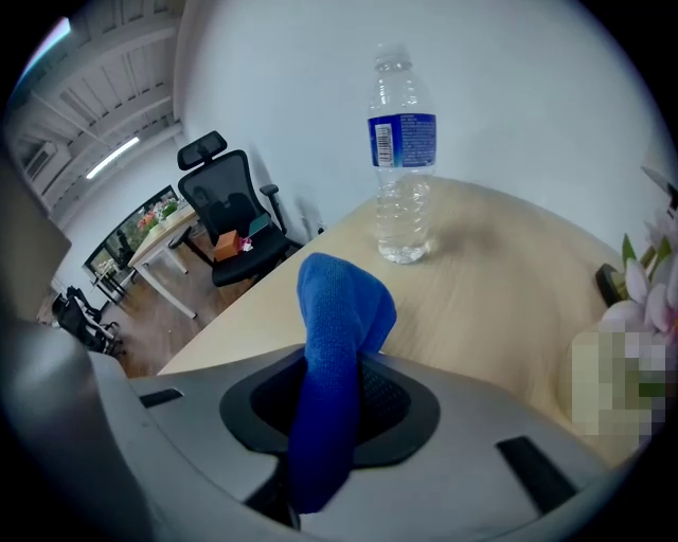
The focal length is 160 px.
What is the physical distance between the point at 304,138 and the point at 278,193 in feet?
1.759

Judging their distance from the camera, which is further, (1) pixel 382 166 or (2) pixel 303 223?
(2) pixel 303 223

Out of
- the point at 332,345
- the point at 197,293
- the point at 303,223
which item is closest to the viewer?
the point at 332,345

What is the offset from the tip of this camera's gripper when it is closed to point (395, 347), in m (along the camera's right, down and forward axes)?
(0.059, 0.017, 0.025)

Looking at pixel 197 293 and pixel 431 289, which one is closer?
pixel 431 289

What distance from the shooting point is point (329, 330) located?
91mm

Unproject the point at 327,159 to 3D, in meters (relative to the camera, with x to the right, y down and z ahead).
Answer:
(-0.048, -0.548, 0.690)

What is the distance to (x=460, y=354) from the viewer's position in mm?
111

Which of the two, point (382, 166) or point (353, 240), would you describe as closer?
point (382, 166)

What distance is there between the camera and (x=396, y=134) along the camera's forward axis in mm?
99

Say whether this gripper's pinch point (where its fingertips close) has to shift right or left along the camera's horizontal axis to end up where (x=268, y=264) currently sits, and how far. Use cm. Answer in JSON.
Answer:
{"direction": "left", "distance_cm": 38.3}

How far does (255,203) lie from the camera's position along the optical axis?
102.4cm

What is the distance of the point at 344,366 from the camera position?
0.081 m

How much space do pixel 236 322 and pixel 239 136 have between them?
1.534m

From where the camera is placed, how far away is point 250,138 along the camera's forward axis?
891 millimetres

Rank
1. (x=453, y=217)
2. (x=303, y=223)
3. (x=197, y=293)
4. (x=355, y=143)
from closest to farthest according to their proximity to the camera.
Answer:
(x=453, y=217) < (x=355, y=143) < (x=303, y=223) < (x=197, y=293)

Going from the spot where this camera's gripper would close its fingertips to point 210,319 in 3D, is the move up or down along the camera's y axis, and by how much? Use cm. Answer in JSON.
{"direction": "down", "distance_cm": 37.2}

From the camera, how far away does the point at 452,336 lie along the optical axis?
12.4cm

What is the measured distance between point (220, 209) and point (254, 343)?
1182 mm

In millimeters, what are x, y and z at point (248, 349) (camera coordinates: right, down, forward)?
(-100, 89, 154)

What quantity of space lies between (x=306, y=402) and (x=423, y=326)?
0.397ft

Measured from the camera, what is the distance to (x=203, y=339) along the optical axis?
0.557ft

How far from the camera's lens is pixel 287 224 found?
4.352ft

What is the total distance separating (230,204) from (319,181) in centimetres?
67.0

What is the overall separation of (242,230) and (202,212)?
0.317 m

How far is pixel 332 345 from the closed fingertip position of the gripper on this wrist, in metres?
0.023

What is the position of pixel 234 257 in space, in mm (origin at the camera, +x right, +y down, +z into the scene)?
(-628, -77, 870)
